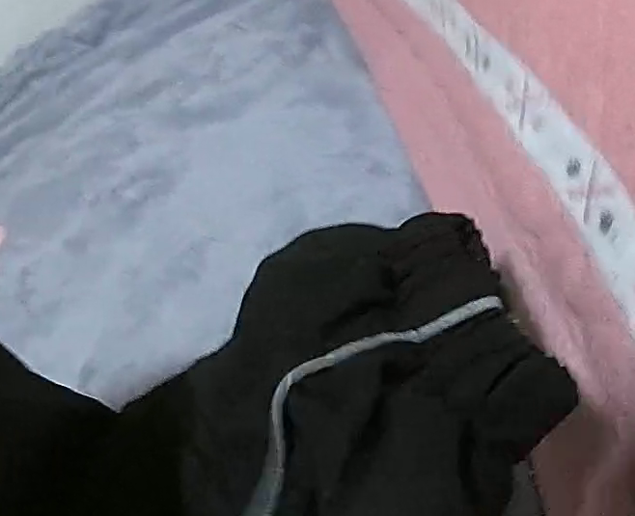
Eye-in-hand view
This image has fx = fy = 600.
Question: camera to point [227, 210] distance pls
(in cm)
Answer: About 28.3 centimeters from the camera.

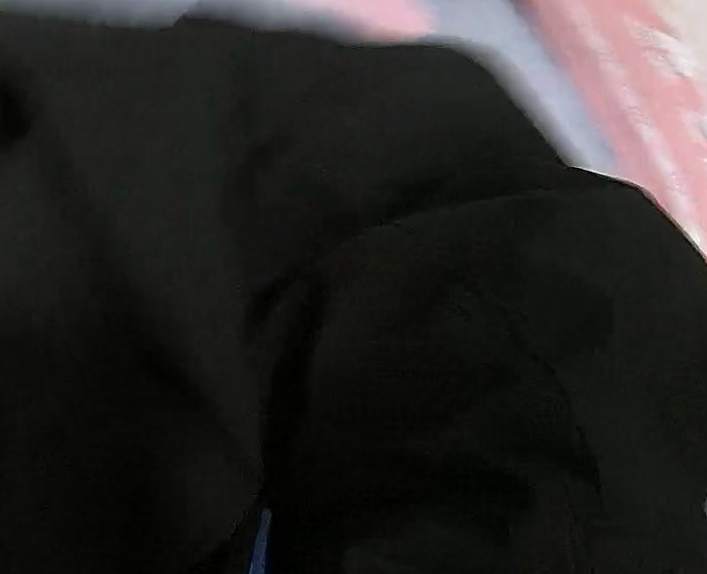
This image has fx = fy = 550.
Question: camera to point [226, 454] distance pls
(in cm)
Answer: About 11.1 centimeters from the camera.

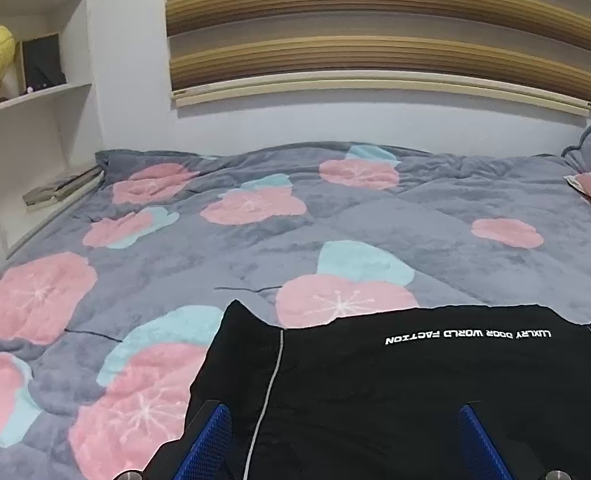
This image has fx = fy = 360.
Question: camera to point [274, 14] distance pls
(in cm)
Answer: About 92.4 centimeters from the camera.

